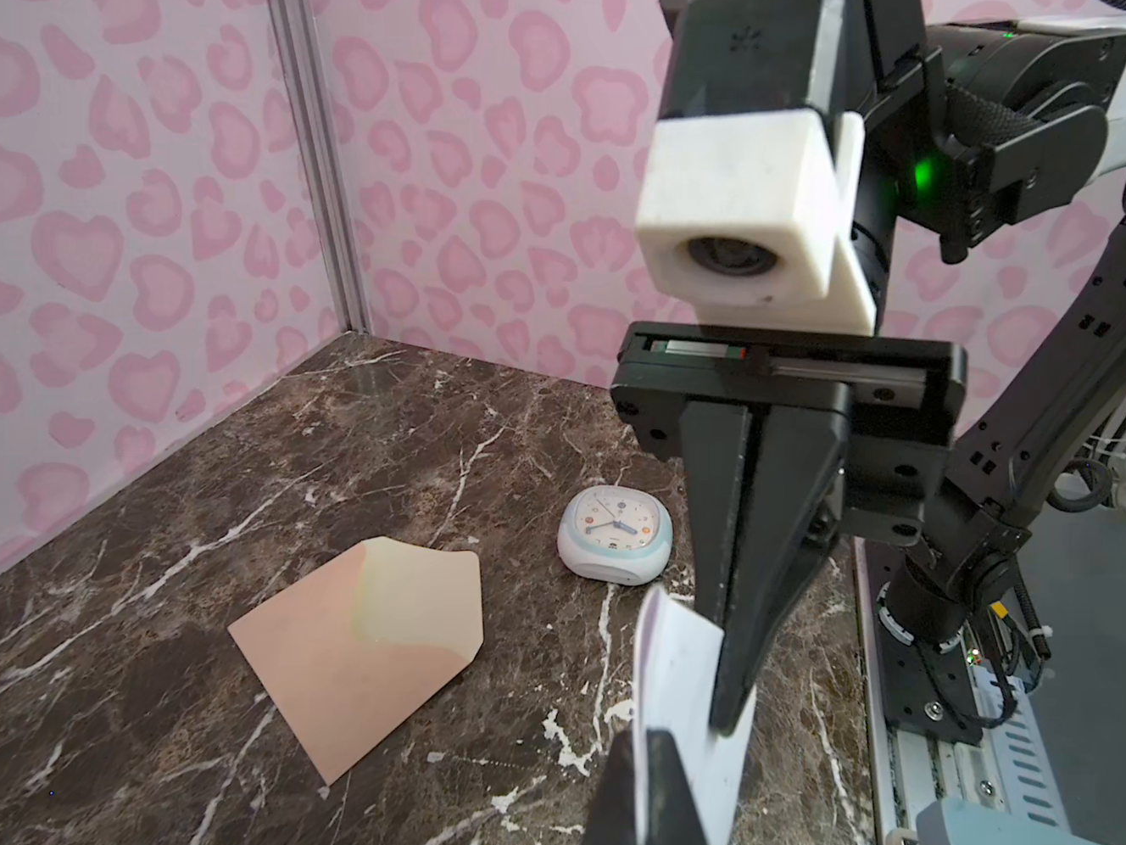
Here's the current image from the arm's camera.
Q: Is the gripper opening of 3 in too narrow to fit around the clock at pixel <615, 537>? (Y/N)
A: Y
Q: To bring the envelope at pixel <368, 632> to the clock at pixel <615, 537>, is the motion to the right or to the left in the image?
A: right
